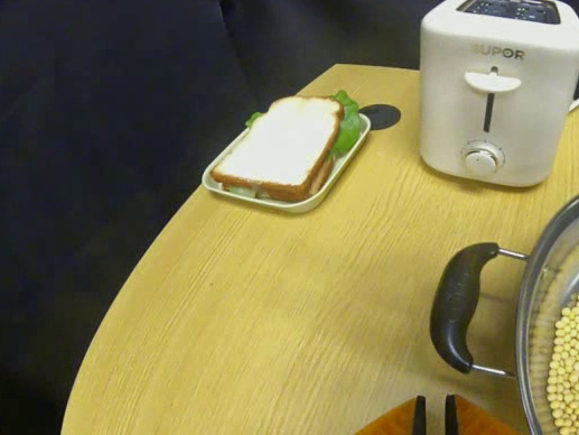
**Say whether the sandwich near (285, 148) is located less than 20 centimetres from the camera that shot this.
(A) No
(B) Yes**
A

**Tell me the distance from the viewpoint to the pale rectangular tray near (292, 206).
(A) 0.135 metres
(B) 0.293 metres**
B

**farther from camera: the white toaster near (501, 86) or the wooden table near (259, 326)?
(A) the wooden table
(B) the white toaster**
A

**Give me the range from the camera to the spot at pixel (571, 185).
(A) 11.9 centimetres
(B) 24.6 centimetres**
B

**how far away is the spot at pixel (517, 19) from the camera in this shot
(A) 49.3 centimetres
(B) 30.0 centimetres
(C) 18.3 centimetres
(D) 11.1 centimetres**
C

